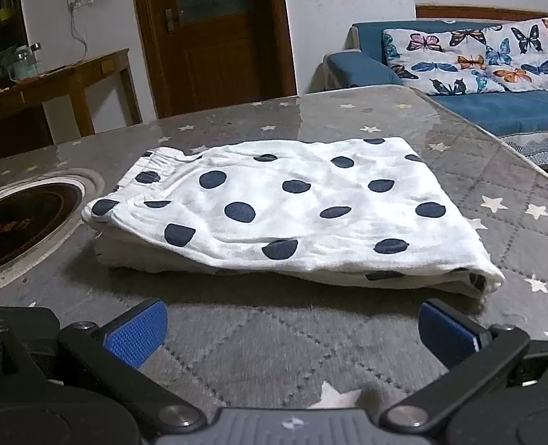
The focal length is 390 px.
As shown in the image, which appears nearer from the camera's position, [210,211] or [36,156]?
[210,211]

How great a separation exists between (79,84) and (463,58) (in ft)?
6.345

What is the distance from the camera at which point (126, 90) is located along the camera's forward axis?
2181 millimetres

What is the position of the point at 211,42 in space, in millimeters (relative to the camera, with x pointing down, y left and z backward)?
(-1140, 407, -2270)

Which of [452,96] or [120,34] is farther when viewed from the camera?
[120,34]

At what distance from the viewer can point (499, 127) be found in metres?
1.411

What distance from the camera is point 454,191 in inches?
11.72

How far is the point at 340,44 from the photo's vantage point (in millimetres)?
2081

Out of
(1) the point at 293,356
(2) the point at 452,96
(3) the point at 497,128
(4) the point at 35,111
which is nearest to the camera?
(1) the point at 293,356

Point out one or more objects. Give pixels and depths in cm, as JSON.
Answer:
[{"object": "folded garment", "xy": [292, 212], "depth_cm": 25.8}]

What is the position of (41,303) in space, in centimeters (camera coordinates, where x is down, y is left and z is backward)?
(6.1, 17.3, -24.8)

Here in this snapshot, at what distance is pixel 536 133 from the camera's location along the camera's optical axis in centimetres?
140.8

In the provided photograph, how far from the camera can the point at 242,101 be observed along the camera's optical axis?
246.1cm

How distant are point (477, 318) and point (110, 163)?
474mm

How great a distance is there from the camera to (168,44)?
221.9 centimetres

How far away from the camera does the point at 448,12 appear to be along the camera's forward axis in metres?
2.173

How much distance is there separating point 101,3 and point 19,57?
0.611 meters

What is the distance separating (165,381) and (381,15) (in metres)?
2.315
